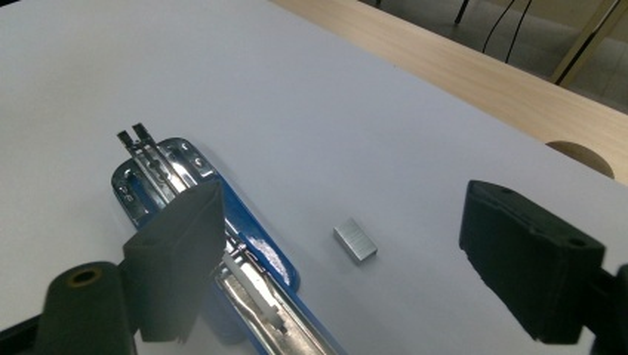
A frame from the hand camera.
<question>What is the distance between the camera and the surface at [394, 253]? Answer in cm. Reply in plain English.</question>
<answer>From the look of it, the surface at [394, 253] is 17.8 centimeters from the camera.</answer>
<question>What depth would a depth sensor at the camera report for the surface at [128, 197]? Answer in cm. Reply in plain English.</question>
<answer>The camera is separated from the surface at [128, 197] by 18.7 centimeters.</answer>
<question>At what distance from the camera does the surface at [510, 175] appear? Answer in cm. Reply in plain English.</question>
<answer>The range from the camera to the surface at [510, 175] is 20.6 centimeters.</answer>
<question>whether the surface at [185, 170] is farther from the viewer than the surface at [579, 39]
Write 1 for yes and 0 for no.</question>
<answer>0</answer>
<question>Can you see whether the surface at [277, 27] or the surface at [525, 34] is farther from the camera? Reply in plain English.</question>
<answer>Of the surface at [277, 27] and the surface at [525, 34], the more remote from the camera is the surface at [525, 34].</answer>
